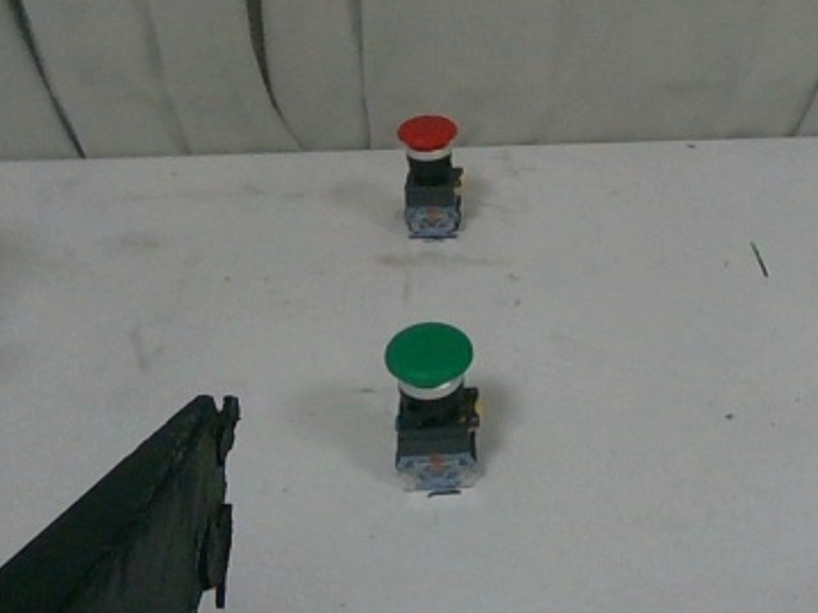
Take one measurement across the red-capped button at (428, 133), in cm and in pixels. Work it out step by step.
True size ≈ 3.6 cm
Edges: (398, 133), (455, 133)
Size in pixels = 455 - 398 = 57 px
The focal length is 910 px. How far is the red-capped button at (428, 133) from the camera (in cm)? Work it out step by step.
Depth = focal length · true size / size in pixels = 910 · 3.6 / 57 = 57.5 cm
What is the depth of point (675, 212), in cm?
62.7
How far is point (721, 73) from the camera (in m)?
0.675
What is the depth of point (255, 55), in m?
0.662
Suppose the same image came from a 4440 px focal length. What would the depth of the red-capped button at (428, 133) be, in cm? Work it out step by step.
Depth = focal length · true size / size in pixels = 4440 · 3.6 / 57 = 280.4 cm
